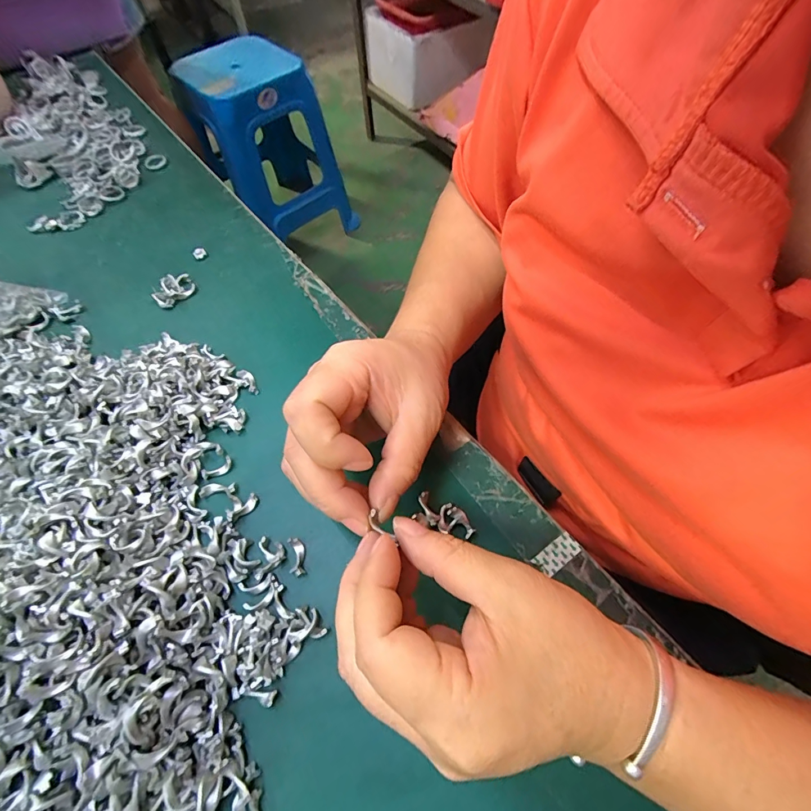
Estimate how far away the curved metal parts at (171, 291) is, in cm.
33.2
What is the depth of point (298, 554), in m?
0.227
